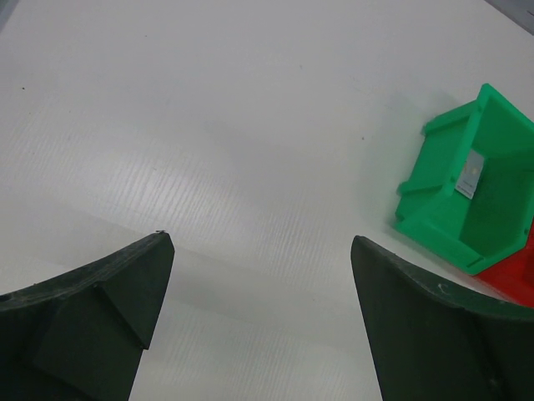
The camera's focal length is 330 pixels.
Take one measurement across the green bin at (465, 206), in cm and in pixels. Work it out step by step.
Real span ≈ 18.3 cm
Edge pixels: (444, 258), (509, 103)
Span in pixels = √((509 - 444)² + (258 - 103)²) = 168 px
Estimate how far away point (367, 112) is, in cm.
38.6
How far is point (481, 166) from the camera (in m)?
0.421
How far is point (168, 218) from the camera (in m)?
0.307
